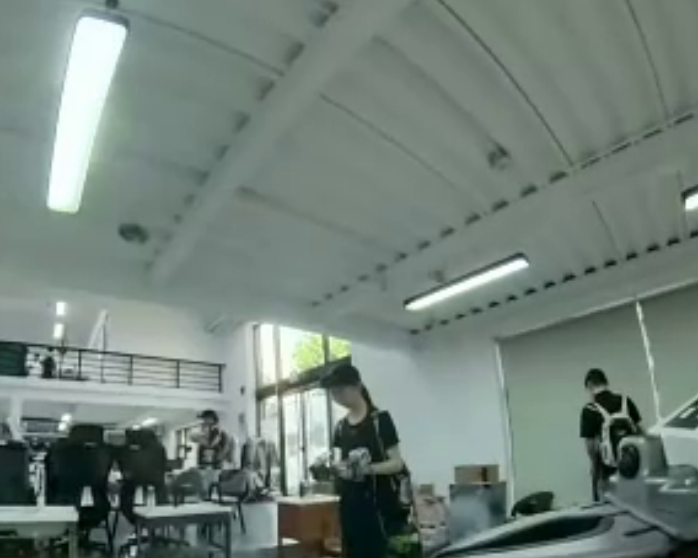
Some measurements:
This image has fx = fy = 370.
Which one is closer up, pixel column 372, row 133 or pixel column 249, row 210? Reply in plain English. Pixel column 372, row 133 is closer.
